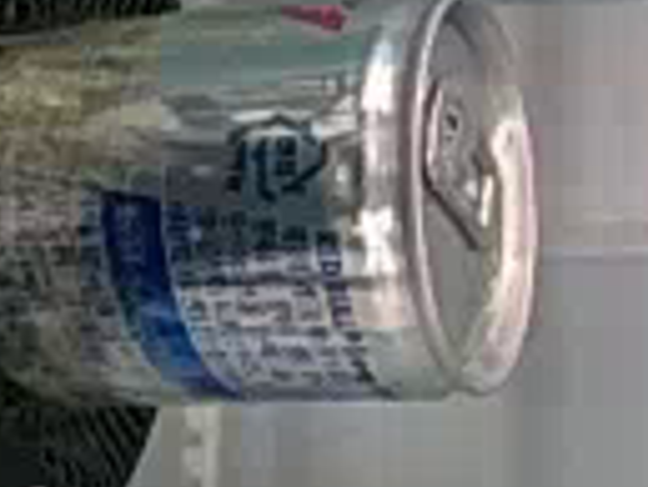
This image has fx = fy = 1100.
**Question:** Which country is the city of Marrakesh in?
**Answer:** Marrakesh is in Morocco.

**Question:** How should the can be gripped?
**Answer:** Hold it gently around its sides so the thin metal doesn't dent.

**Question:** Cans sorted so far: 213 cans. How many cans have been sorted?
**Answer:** 213 cans

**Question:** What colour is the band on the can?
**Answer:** Blue

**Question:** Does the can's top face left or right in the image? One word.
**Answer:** Right

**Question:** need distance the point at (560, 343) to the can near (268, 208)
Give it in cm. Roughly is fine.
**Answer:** About 29 cm.

